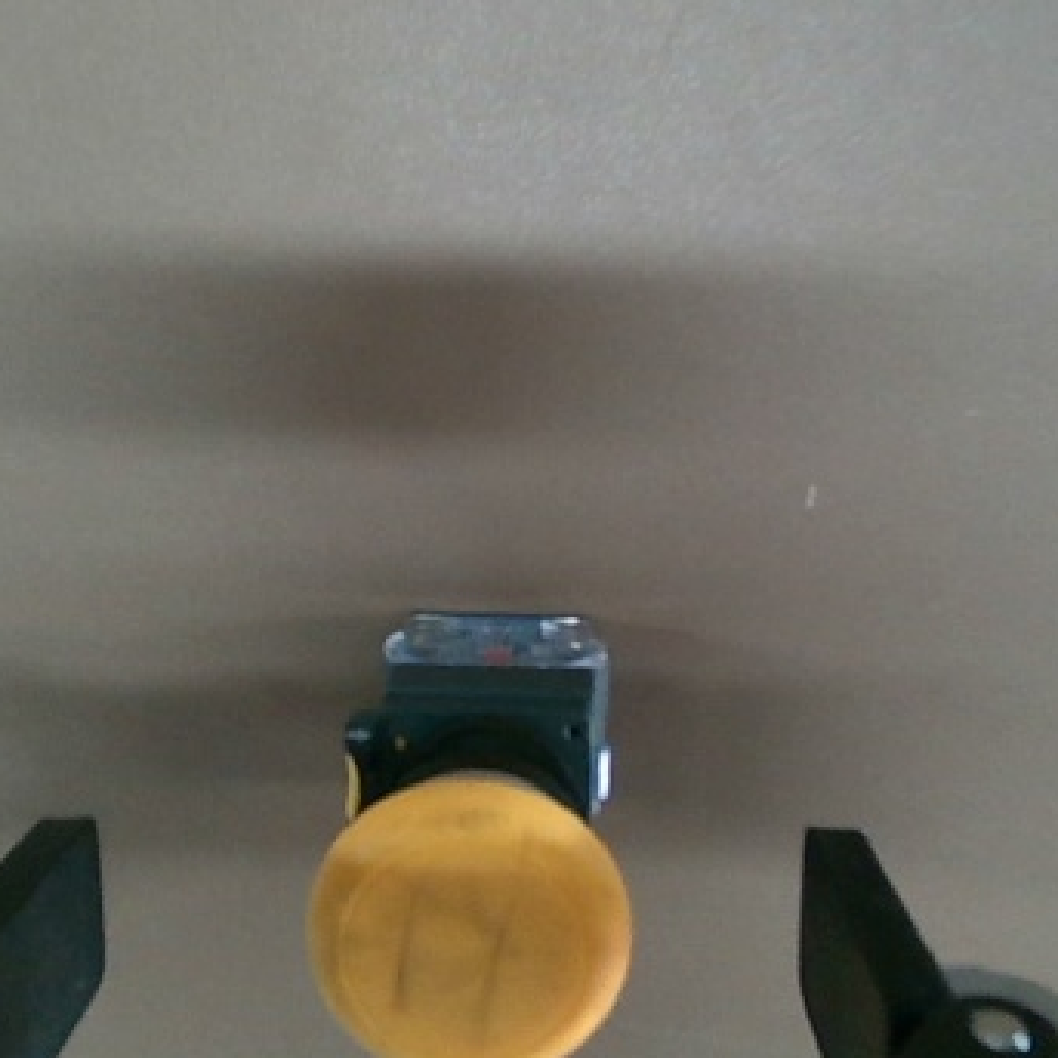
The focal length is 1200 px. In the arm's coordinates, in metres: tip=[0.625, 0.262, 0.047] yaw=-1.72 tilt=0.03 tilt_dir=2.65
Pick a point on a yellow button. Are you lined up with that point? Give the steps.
Yellow button: pixel (467, 911)
Where the gripper would land: (462, 858)
Error right in the image ≈ 0.002 m
Error up in the image ≈ 0.007 m (as if seen from straight overhead; perspective puts the point's pixel below the landing spot)
Image right, in the arm's axes = (cos(yaw), sin(yaw)) = (cos(-1.72), sin(-1.72)) = (-0.149, -0.989)
Image up, in the arm's axes = (-sin(yaw), cos(yaw)) = (0.989, -0.149)
Move = error right × image right + error up × image up = 0.002 × (-0.149, -0.989) + 0.007 × (0.989, -0.149) = (0.007, -0.003) m
New position = tip + move = (0.625, 0.262) + (0.007, -0.003) = (0.632, 0.259) m
Distance to move = √(0.007² + (-0.003)²) = 0.008 m
Lined up (within 0.02 m)? 0.008 < 0.02, so yes
